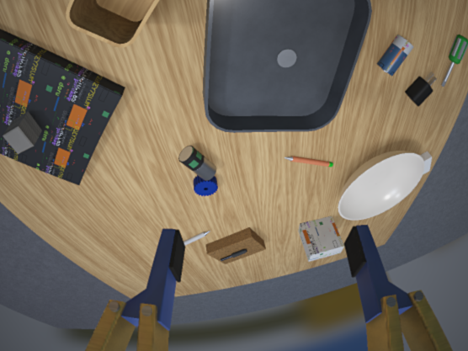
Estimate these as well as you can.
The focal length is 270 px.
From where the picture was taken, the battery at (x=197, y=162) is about 33.9 cm away.
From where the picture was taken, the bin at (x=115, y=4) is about 19.6 cm away.
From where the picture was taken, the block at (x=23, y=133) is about 22.3 cm away.
